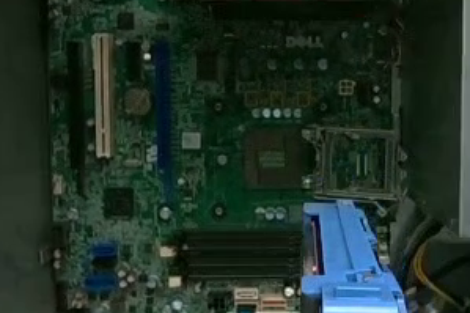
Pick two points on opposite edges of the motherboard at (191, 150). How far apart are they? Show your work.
Physical size ~ 24.4 cm
Edge pixels: (52, 153), (398, 147)
Size in the image = sqrt((398 - 52)**2 + (153 - 147)**2) = 346 px
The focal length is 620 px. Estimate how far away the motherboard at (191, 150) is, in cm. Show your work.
Distance from the camera = focal length * physical size / size in the image = 620 * 24.4 / 346 = 43.7 cm
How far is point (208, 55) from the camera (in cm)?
43.7
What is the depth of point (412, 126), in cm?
41.8
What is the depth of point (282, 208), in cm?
44.7
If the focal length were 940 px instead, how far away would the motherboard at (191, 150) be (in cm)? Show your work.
Distance from the camera = focal length * physical size / size in the image = 940 * 24.4 / 346 = 66.3 cm
